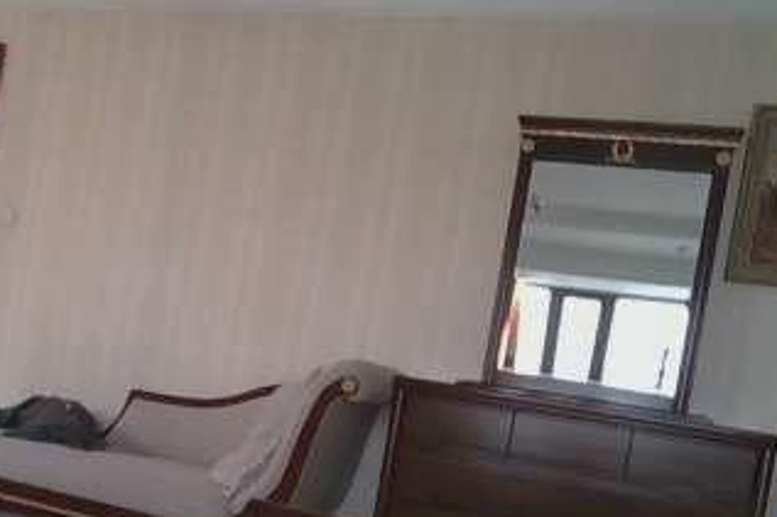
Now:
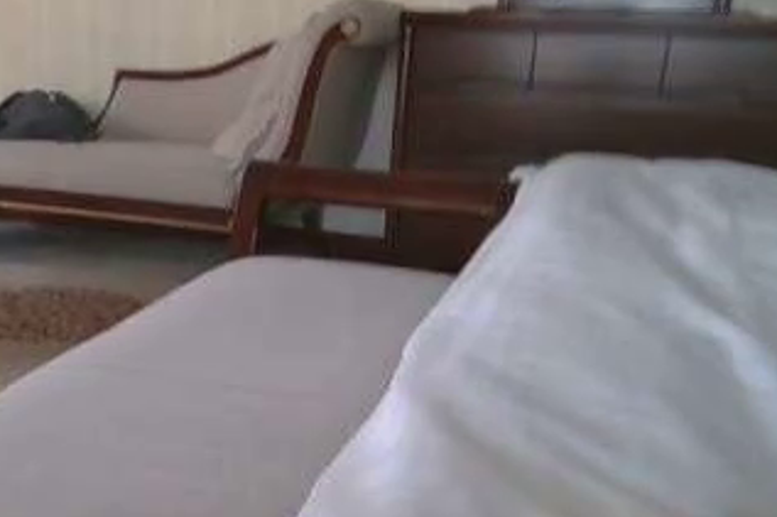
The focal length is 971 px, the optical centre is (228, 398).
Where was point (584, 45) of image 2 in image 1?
[556, 427]
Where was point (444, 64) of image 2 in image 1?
[430, 428]
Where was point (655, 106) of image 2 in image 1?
[620, 489]
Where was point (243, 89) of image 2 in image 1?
[245, 423]
